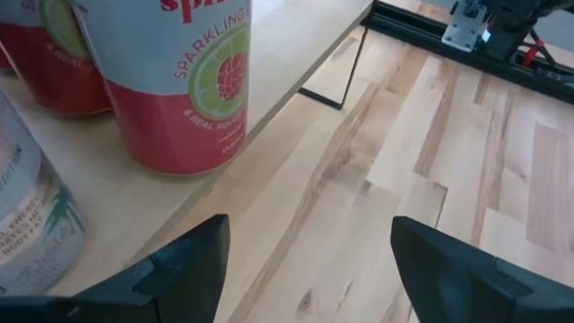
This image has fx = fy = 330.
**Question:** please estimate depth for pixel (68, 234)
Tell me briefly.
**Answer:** Somewhere near 126mm.

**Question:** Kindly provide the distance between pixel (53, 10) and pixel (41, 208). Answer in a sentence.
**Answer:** That's roughly 86mm.

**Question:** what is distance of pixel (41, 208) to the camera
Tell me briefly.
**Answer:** About 108mm.

